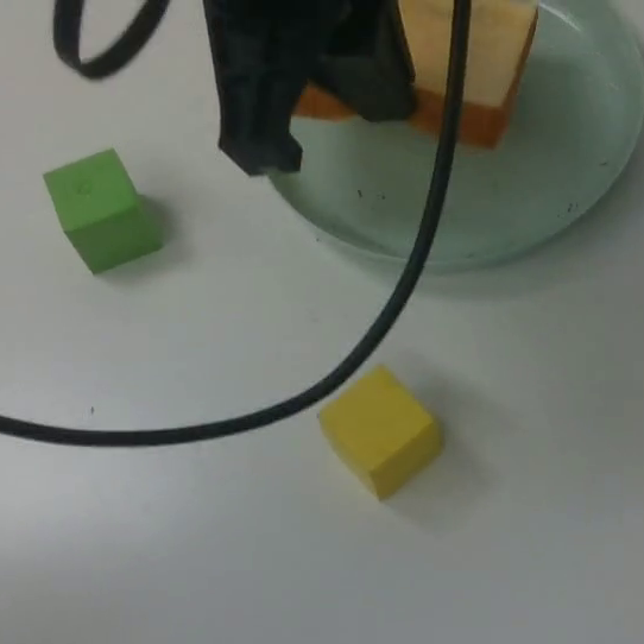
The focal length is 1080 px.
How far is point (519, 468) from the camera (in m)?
0.457
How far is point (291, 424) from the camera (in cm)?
47.1
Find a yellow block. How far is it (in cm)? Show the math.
Position in the image: (380, 425)
Edges: (344, 391), (418, 472)
Span in the image = √((418 − 344)² + (472 − 391)²) = 110 px
Real span ≈ 4.6 cm
Distance from the camera = focal length × real span / span in the image = 1080 × 4.6 / 110 = 45.2 cm
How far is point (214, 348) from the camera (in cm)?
48.7
